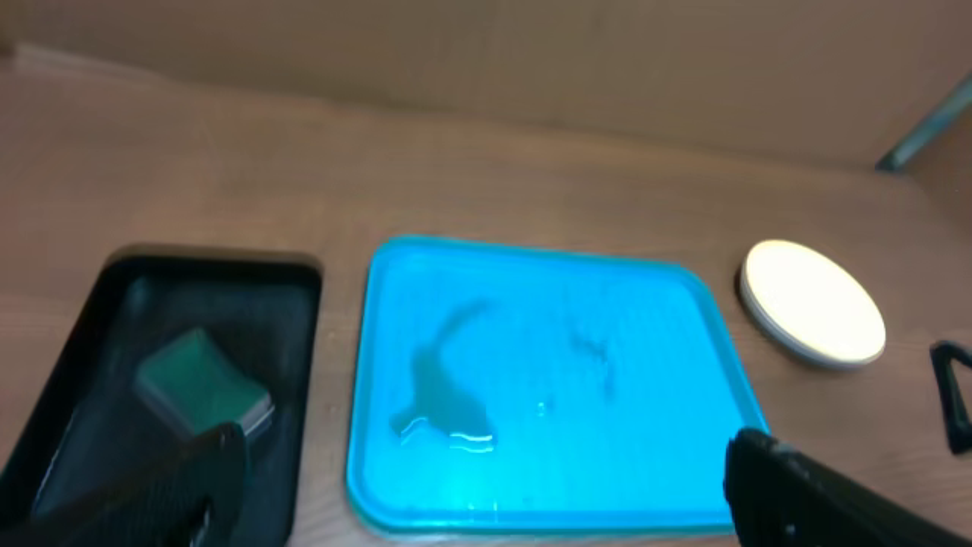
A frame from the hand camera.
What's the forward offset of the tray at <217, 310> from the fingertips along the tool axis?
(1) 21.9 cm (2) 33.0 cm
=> 2
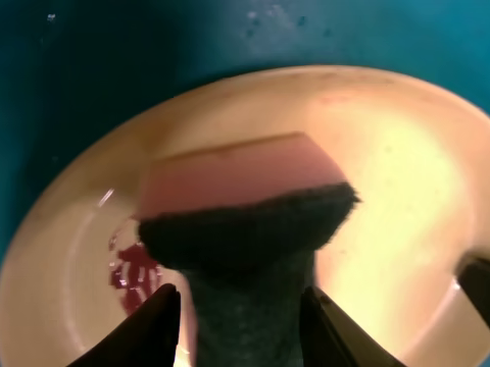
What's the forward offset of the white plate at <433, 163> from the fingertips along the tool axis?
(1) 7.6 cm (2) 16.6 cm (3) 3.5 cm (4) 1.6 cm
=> 3
